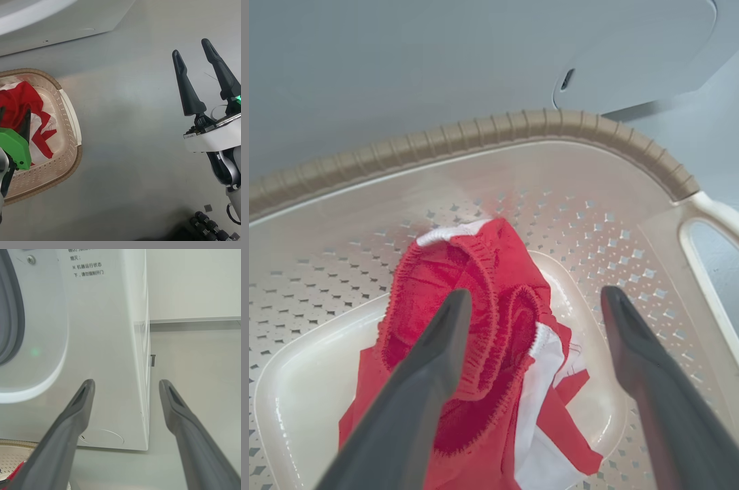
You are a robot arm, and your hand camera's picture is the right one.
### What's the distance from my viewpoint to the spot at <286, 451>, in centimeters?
about 20.4 cm

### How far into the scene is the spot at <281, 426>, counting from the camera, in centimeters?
about 20.7 cm

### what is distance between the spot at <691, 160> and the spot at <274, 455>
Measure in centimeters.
about 42.8 cm

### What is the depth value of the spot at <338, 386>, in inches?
about 8.6 in

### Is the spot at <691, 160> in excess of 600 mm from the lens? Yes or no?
no

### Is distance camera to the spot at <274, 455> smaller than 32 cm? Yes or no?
yes

